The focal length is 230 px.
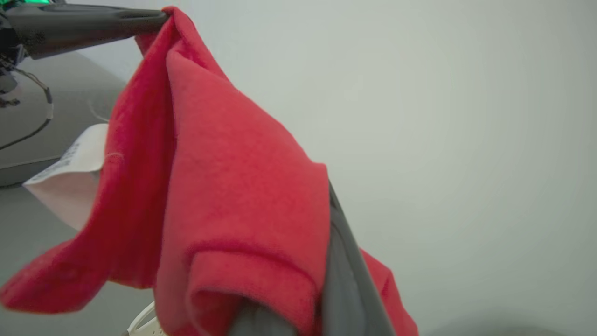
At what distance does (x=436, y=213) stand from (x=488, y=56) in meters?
0.28

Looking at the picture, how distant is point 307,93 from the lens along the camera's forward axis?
552mm

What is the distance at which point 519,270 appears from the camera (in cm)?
38.6

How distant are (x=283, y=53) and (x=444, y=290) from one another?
642mm

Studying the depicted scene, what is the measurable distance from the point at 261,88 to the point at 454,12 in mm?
446

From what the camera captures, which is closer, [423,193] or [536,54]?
[536,54]

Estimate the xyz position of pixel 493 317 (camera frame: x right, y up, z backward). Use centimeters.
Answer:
(37.1, -28.9, -42.3)

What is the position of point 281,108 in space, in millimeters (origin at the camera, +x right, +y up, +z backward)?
(-48, 153, -608)

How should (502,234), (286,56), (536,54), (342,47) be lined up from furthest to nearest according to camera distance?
(286,56) → (342,47) → (502,234) → (536,54)

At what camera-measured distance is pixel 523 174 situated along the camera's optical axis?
1.173ft

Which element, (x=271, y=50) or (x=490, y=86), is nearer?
(x=490, y=86)

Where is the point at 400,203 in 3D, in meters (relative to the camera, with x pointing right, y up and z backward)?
(0.211, -0.076, -0.483)

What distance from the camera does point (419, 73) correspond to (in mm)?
408

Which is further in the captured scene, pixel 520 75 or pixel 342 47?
pixel 342 47

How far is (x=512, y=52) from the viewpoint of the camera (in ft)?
1.08

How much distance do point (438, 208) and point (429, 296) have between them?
204 millimetres

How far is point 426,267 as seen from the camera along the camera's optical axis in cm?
47.9

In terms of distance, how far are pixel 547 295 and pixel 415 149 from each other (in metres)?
0.33

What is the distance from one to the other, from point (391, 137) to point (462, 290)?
0.33 metres

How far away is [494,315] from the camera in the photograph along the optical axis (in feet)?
1.38

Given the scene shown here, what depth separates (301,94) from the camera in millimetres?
562

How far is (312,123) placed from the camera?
56.3 centimetres

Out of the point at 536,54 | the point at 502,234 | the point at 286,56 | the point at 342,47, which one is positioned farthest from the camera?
the point at 286,56
